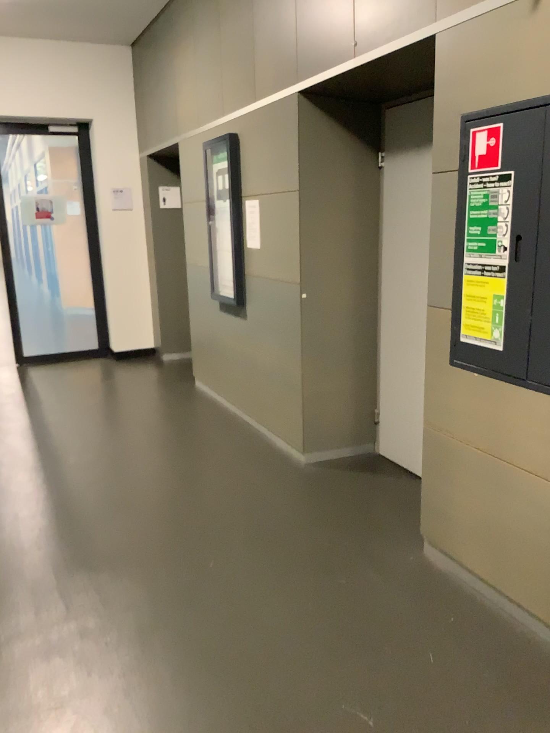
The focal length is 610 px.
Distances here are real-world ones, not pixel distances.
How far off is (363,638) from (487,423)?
0.88 meters

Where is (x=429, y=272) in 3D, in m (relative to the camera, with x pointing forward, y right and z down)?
(2.44, 0.62, -0.34)

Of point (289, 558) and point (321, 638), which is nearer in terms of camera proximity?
point (321, 638)

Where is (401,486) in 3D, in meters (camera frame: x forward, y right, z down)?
(3.35, 0.70, 0.70)

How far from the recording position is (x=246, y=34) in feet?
12.3

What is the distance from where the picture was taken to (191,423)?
4488 millimetres

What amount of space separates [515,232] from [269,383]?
221 centimetres

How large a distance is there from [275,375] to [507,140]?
218 centimetres

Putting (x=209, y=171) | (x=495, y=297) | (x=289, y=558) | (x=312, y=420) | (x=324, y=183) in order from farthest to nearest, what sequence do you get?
(x=209, y=171) → (x=312, y=420) → (x=324, y=183) → (x=289, y=558) → (x=495, y=297)

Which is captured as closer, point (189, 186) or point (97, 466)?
point (97, 466)

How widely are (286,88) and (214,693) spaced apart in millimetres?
2790

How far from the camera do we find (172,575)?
2549 millimetres

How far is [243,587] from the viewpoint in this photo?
246cm

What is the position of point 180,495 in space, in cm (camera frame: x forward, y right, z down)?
(332, -51, 74)

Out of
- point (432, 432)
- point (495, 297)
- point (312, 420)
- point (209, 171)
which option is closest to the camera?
point (495, 297)

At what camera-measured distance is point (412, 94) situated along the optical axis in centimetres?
305

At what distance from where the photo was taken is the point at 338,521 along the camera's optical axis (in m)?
2.99

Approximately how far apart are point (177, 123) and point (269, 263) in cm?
195

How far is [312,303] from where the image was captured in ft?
11.4

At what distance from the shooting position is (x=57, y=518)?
10.1 feet

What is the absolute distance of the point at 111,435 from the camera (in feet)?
14.0

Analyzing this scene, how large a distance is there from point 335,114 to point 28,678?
2913 mm

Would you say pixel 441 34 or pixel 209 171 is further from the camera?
pixel 209 171
